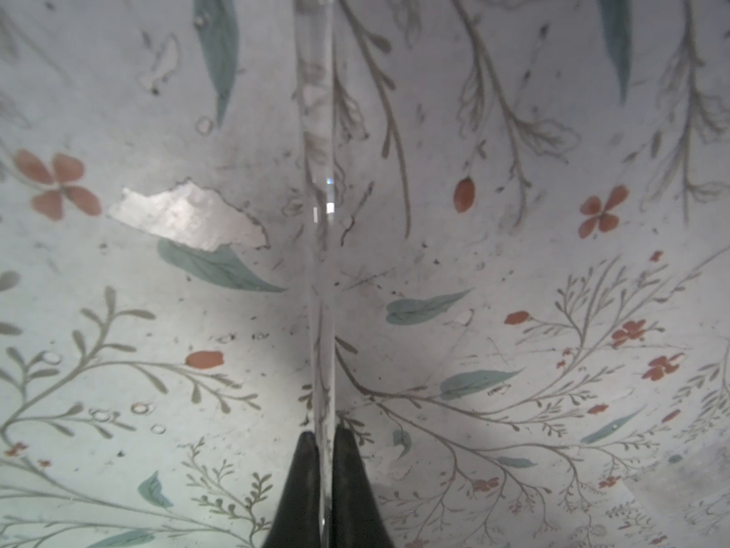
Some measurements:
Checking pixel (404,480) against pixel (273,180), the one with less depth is pixel (273,180).
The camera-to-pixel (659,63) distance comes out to 7 cm.
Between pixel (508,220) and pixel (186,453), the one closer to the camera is pixel (508,220).
